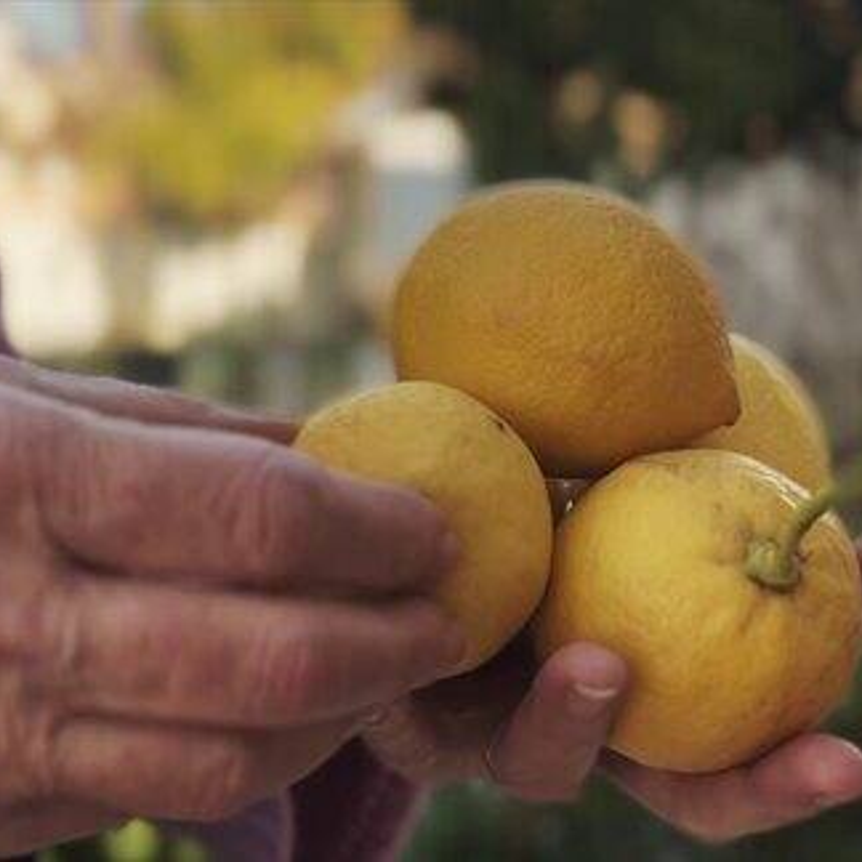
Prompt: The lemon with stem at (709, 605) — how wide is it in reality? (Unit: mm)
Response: 64 mm

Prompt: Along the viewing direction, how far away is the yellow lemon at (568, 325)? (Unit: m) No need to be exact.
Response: 0.60 m

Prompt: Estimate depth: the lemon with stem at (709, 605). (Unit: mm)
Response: 581 mm

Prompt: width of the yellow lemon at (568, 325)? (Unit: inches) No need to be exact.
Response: 2 in

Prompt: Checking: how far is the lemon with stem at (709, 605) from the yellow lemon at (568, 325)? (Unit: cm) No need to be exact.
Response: 7 cm

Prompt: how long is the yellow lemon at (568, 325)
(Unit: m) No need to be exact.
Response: 0.07 m

